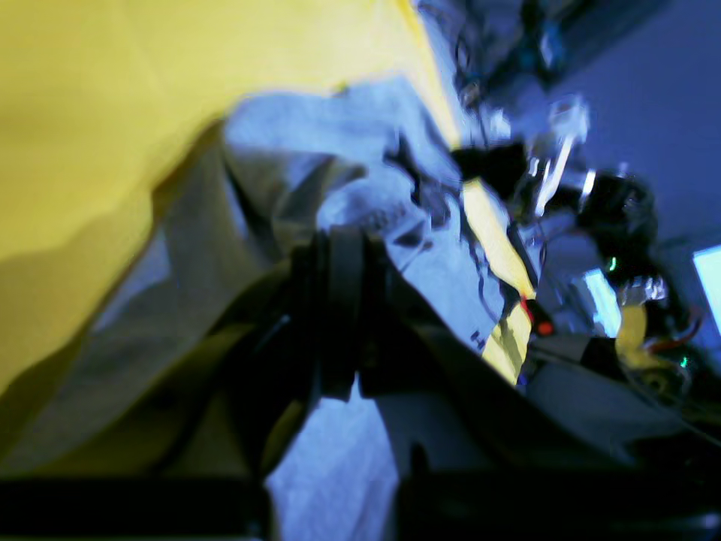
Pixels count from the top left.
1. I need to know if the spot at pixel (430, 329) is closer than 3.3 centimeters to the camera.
no
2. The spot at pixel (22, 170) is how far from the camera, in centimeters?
15.2 centimeters
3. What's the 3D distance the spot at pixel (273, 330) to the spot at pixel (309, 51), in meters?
0.353 meters
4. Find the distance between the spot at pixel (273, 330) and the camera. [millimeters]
83 millimeters
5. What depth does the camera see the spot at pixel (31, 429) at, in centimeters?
13.1 centimeters
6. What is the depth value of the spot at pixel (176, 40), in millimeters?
243 millimeters
